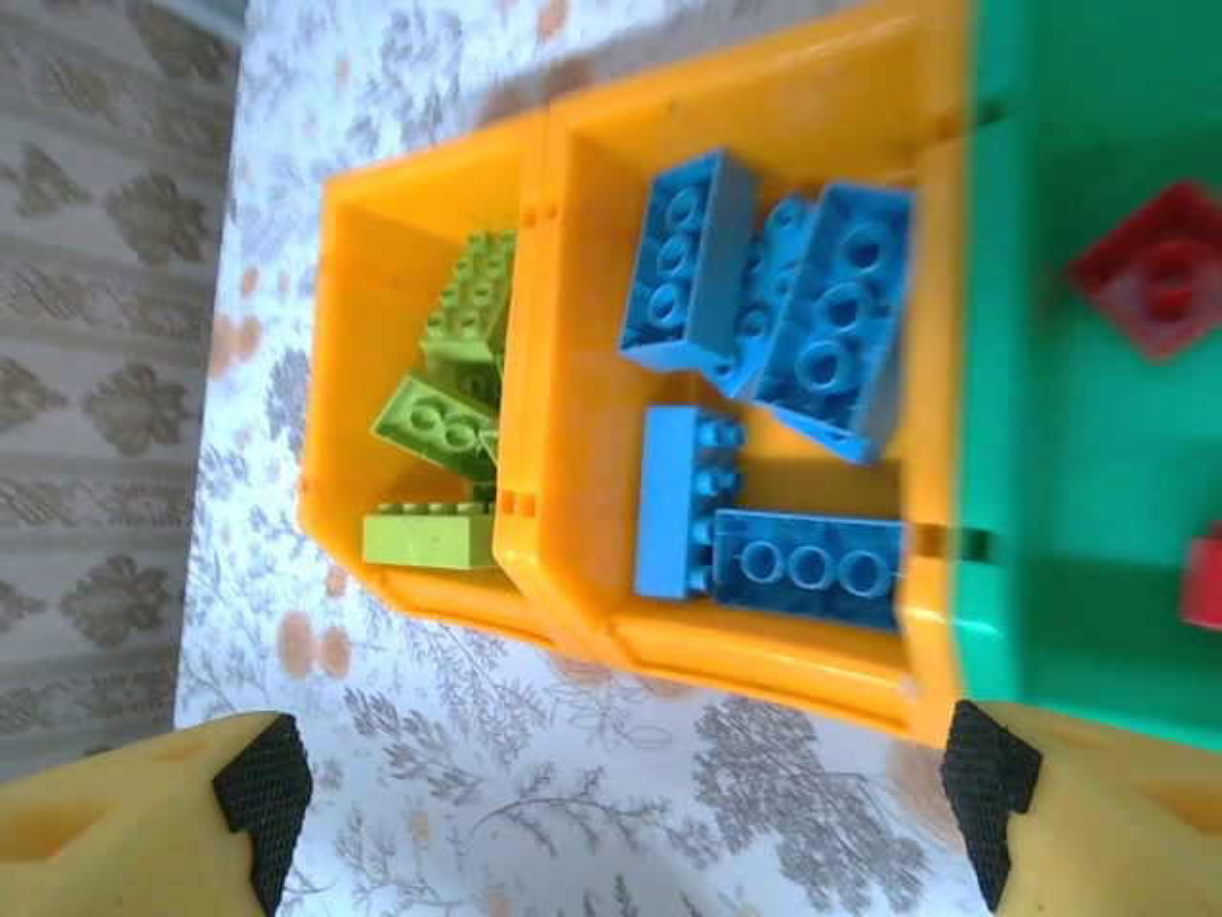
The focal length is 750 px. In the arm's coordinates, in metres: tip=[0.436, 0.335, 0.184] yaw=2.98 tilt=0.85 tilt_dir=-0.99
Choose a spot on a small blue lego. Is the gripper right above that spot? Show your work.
Small blue lego: pixel (829, 568)
Spot straight below the gripper: (917, 649)
Error right in the picture: about -0.028 m
Error up in the picture: about 0.021 m
Picture right, in the arm's axes = (cos(yaw), sin(yaw)) = (cos(2.98), sin(2.98)) = (-0.987, 0.161)
Picture up, in the arm's axes = (-sin(yaw), cos(yaw)) = (-0.161, -0.987)
Move = error right * picture right + error up * picture up = -0.028 * (-0.987, 0.161) + 0.021 * (-0.161, -0.987) = (0.024, -0.025) m
New position = tip + move = (0.436, 0.335) + (0.024, -0.025) = (0.460, 0.310) m
Distance to move = sqrt(0.024^2 + (-0.025)^2) = 0.035 m
Lined up (within 0.02 m)? 0.035 >= 0.02, so no
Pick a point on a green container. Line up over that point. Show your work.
Green container: pixel (1093, 440)
Spot straight below the gripper: (917, 649)
Error right in the picture: about 0.041 m
Error up in the picture: about 0.053 m
Picture right, in the arm's axes = (cos(yaw), sin(yaw)) = (cos(2.98), sin(2.98)) = (-0.987, 0.161)
Picture up, in the arm's axes = (-sin(yaw), cos(yaw)) = (-0.161, -0.987)
Move = error right * picture right + error up * picture up = 0.041 * (-0.987, 0.161) + 0.053 * (-0.161, -0.987) = (-0.049, -0.046) m
New position = tip + move = (0.436, 0.335) + (-0.049, -0.046) = (0.387, 0.289) m
Distance to move = sqrt((-0.049)^2 + (-0.046)^2) = 0.067 m
Already lined up (within 0.02 m)? 0.067 >= 0.02, so no
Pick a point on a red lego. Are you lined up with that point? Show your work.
Red lego: pixel (1152, 276)
Spot straight below the gripper: (917, 649)
Error right in the picture: about 0.058 m
Error up in the picture: about 0.090 m
Picture right, in the arm's axes = (cos(yaw), sin(yaw)) = (cos(2.98), sin(2.98)) = (-0.987, 0.161)
Picture up, in the arm's axes = (-sin(yaw), cos(yaw)) = (-0.161, -0.987)
Move = error right * picture right + error up * picture up = 0.058 * (-0.987, 0.161) + 0.090 * (-0.161, -0.987) = (-0.072, -0.079) m
New position = tip + move = (0.436, 0.335) + (-0.072, -0.079) = (0.364, 0.256) m
Distance to move = sqrt((-0.072)^2 + (-0.079)^2) = 0.107 m
Lined up (within 0.02 m)? 0.107 >= 0.02, so no
